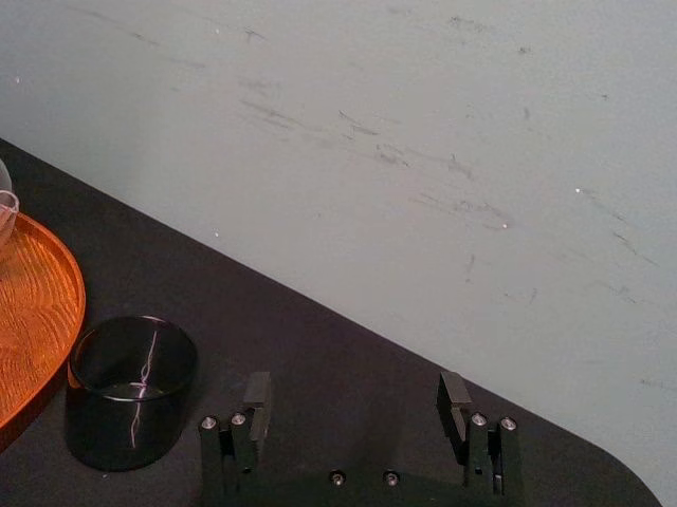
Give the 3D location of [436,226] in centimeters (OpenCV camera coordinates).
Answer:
(8.7, -3.0, 37.9)

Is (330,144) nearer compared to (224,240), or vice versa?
(330,144)

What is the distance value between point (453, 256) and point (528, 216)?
72 mm

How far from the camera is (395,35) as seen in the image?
0.34 meters

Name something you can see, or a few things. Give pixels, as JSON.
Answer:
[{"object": "table glass", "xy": [130, 390]}]

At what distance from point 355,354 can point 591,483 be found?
8.80 inches

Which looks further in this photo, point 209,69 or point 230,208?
point 230,208

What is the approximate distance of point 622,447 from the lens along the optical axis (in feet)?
1.30

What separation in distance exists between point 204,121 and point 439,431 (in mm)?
359

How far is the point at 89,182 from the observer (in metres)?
0.48

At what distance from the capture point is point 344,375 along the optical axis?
0.36m

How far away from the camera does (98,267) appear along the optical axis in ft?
1.21

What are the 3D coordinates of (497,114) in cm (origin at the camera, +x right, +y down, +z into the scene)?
(12.7, -11.8, 33.5)

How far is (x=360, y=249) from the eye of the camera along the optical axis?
0.41 metres

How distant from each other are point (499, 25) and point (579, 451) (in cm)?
37.0

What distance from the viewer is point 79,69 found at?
1.426 feet

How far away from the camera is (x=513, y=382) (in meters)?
0.41

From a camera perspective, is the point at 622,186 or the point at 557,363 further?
the point at 557,363
